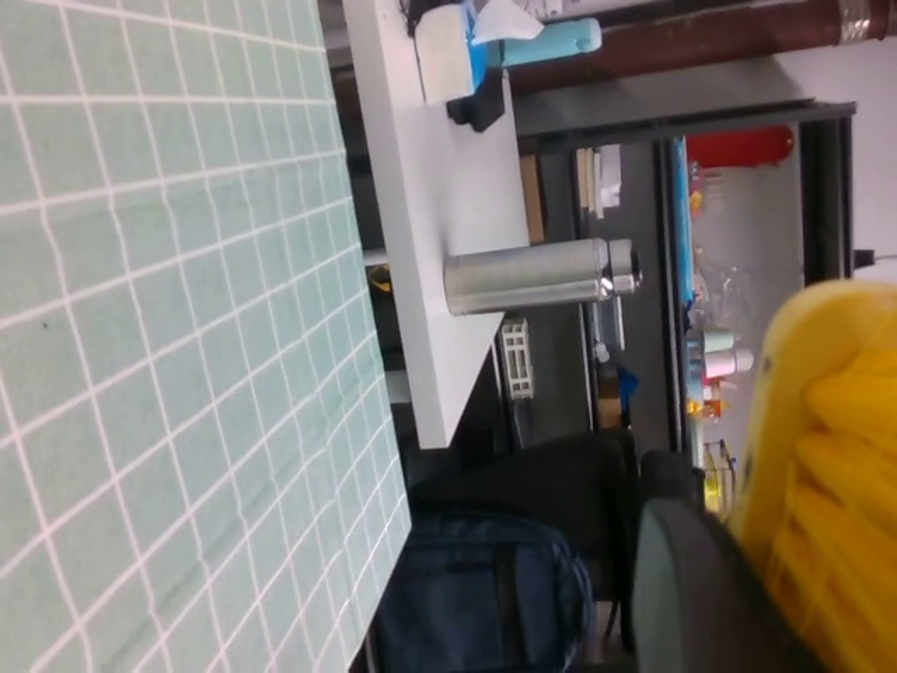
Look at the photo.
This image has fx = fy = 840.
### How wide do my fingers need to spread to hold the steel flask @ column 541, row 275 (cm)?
7.3 cm

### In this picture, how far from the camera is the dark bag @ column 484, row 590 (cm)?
155.9 cm

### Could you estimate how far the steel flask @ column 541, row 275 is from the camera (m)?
1.039 m

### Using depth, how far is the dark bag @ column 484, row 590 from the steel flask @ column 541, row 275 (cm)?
74.9 cm

